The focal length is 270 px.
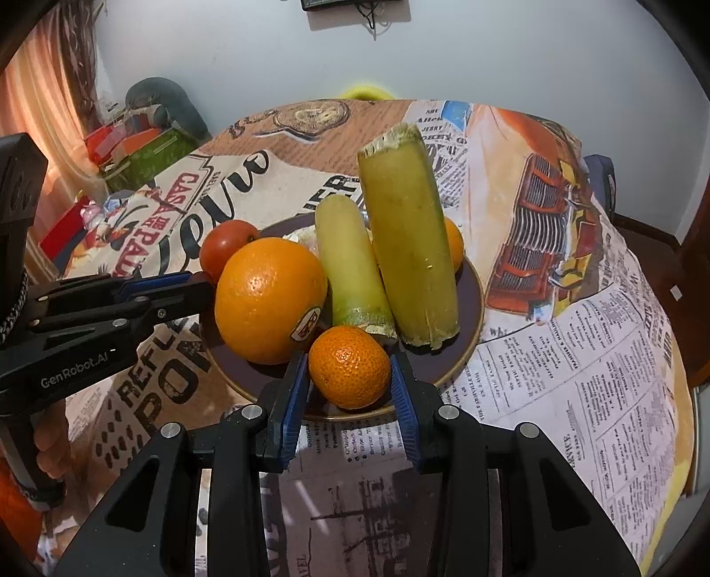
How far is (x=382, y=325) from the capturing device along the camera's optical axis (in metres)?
0.136

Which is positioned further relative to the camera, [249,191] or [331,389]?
[249,191]

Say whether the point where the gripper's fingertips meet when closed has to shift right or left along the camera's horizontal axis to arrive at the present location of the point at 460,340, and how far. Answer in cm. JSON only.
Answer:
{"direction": "right", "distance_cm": 6.1}

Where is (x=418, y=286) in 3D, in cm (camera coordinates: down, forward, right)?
(-0.3, 12.6, 3.4)

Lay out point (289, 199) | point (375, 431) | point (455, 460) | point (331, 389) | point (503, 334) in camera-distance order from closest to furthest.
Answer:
1. point (455, 460)
2. point (331, 389)
3. point (375, 431)
4. point (503, 334)
5. point (289, 199)

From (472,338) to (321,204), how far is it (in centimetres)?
13.4

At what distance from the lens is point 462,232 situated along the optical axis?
0.215m

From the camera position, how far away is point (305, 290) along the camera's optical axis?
12.2cm

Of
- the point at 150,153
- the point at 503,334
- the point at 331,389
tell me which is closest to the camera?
the point at 331,389

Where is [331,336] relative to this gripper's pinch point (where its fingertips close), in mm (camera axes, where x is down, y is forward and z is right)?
(-19, -14, -8)

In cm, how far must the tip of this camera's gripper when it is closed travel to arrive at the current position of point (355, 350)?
2.7

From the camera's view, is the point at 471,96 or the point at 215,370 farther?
the point at 471,96

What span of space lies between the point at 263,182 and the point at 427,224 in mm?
265

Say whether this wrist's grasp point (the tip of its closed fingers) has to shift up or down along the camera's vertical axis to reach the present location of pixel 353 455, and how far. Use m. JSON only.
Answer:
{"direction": "down", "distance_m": 0.046}

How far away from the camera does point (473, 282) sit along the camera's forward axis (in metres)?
0.172

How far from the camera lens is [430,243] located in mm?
119

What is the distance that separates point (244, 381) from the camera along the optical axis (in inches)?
5.24

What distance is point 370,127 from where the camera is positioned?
0.366m

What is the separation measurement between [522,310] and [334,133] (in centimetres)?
35.5

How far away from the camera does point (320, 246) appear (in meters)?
0.172

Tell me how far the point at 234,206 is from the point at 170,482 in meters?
0.300

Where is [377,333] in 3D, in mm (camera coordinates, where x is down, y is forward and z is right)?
(19, 133, 15)

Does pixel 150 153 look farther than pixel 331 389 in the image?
Yes

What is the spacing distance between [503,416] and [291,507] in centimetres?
12.2

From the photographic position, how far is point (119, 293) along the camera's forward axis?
118 millimetres

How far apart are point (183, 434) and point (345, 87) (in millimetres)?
1275

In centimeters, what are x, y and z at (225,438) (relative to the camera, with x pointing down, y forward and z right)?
(4.0, 6.3, -3.4)
